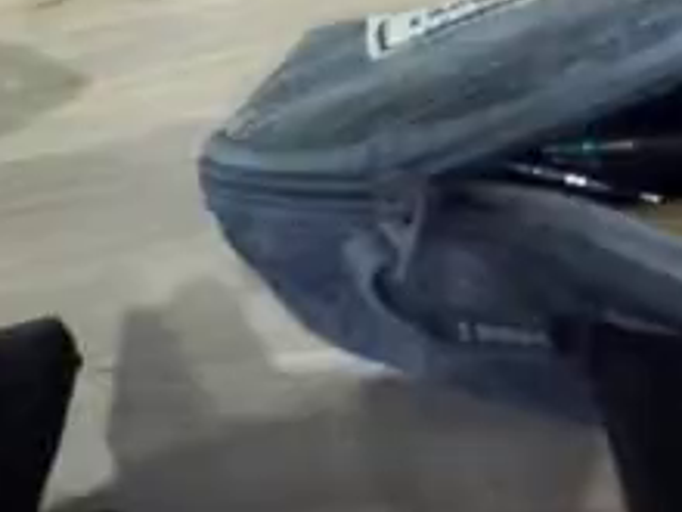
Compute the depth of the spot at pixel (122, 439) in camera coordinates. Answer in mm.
Approximately 294 millimeters.
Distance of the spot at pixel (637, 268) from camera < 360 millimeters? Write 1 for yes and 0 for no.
1
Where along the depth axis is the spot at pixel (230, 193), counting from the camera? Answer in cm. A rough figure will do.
Approximately 23 centimeters.
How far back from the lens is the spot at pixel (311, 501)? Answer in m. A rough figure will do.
Approximately 0.28 meters.
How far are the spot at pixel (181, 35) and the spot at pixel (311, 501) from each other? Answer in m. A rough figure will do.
Approximately 0.12 meters.
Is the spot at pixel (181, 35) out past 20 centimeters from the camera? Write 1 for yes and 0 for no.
1
